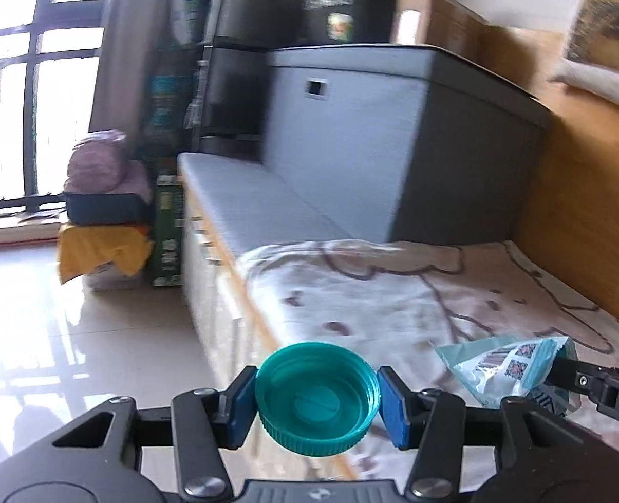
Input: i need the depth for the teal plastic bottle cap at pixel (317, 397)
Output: 13.8 centimeters or so.
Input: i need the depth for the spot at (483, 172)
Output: 64.7 centimeters or so.
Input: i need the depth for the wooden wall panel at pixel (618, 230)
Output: 55.3 centimeters or so.
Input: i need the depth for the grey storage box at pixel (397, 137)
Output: 59.0 centimeters or so.
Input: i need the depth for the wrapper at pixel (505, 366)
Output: 19.1 centimeters or so.
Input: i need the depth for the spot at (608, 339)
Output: 50.9 centimeters or so.
